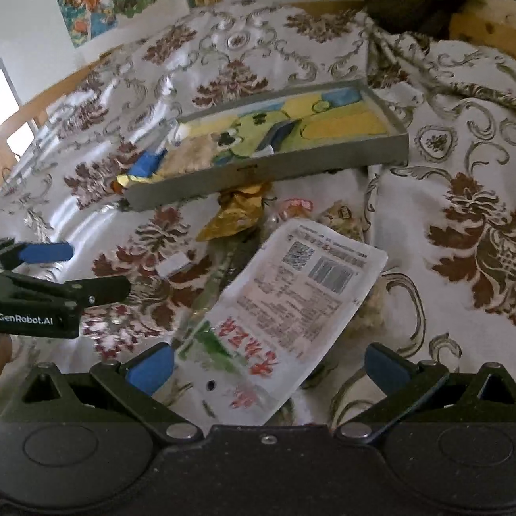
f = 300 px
What's the distance from my viewpoint to the packet @ (x=278, y=319), in metres? Tell me briefly.
=> 0.204 metres.
The packet @ (x=278, y=319) — how long is it, in metres? Tell me briefly.
=> About 0.160 metres.
